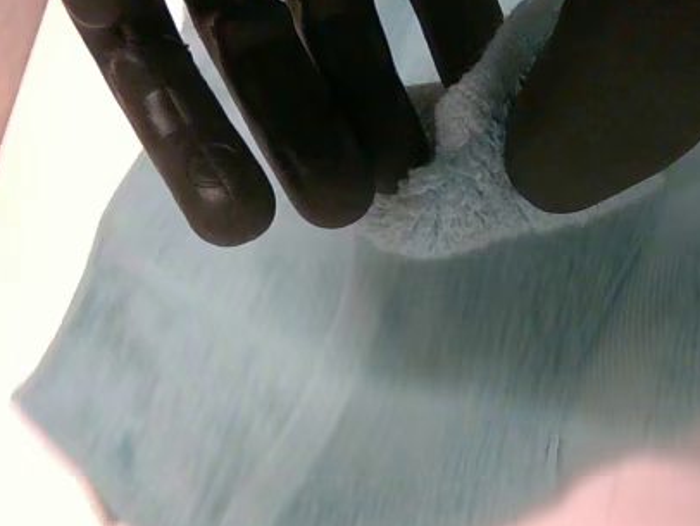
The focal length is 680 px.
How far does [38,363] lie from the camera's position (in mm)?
420

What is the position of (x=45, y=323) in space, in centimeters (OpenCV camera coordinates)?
(-19.0, 3.7, 44.3)

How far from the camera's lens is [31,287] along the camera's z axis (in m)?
0.466

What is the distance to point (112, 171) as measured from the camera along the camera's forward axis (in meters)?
0.430

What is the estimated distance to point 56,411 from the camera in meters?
0.389

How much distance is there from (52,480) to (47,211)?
18.1 centimetres

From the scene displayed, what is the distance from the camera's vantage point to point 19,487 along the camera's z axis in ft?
1.359

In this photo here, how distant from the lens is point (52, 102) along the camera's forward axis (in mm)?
515

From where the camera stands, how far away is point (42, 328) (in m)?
0.444

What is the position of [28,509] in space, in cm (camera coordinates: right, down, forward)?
(-18.1, 13.9, 40.3)

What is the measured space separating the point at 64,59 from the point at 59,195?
0.120 meters

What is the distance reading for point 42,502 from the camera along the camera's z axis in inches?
15.60
